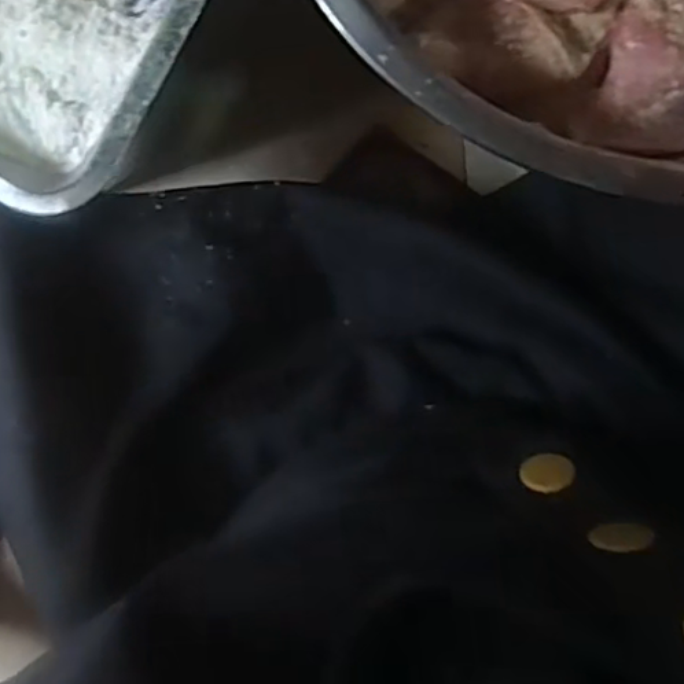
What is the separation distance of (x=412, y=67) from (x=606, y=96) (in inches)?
5.08

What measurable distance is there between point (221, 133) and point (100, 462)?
1.464 ft

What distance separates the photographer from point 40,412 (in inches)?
18.85

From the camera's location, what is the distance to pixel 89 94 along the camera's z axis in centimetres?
42.7

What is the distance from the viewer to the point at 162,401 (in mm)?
468

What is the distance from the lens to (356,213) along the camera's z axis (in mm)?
493

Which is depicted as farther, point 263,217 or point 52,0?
point 263,217

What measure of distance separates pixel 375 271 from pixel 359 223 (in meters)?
0.029

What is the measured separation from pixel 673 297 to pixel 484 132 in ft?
0.507

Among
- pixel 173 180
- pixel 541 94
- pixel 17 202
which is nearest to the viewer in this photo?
pixel 17 202

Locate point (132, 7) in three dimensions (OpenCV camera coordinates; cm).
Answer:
(-11.1, -17.9, 42.7)

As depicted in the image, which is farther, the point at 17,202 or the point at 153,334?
the point at 153,334

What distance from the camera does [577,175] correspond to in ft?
1.288

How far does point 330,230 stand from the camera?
0.494 m

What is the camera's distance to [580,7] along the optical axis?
17.81 inches

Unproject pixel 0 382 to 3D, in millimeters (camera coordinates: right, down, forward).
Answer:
(-205, 26, 492)

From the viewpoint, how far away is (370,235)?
19.45 inches

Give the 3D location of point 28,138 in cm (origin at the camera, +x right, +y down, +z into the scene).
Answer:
(-16.8, -10.8, 42.6)

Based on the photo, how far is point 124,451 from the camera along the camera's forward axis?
0.463 m

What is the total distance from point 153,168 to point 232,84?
118 millimetres

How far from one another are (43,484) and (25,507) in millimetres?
23

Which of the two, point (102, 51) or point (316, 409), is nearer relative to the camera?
point (102, 51)

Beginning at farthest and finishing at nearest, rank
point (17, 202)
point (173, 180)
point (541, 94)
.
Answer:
point (173, 180)
point (541, 94)
point (17, 202)
